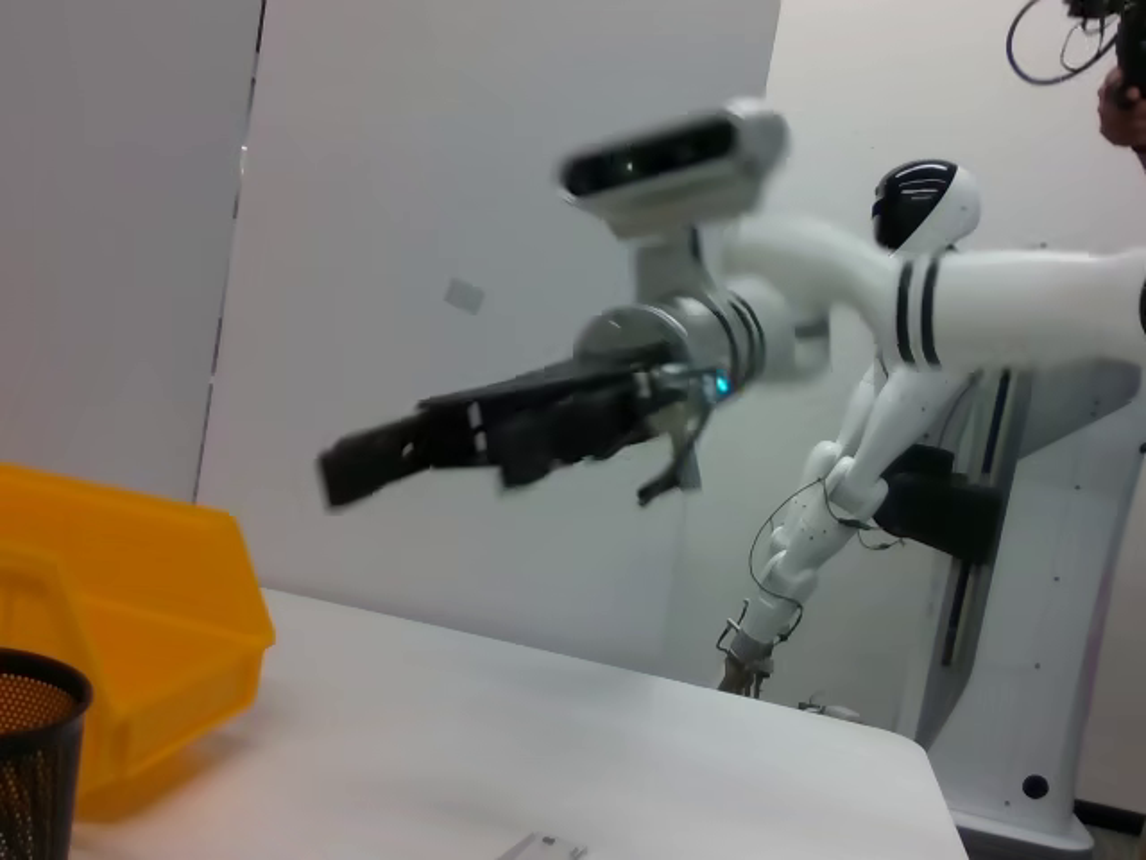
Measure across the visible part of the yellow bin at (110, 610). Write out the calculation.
True span ≈ 16.5 cm
Opposite edges: (137, 493), (137, 810)
Span in pixels = 810 − 493 = 317 px
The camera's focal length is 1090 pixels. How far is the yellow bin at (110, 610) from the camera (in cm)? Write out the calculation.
Distance = focal length × true span ÷ span in pixels = 1090 × 16.5 ÷ 317 = 56.7 cm
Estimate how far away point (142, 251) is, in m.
0.778
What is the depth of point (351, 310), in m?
0.880
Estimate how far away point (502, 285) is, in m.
0.862
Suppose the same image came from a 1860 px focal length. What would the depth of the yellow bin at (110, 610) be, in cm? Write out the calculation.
Distance = focal length × true span ÷ span in pixels = 1860 × 16.5 ÷ 317 = 96.8 cm
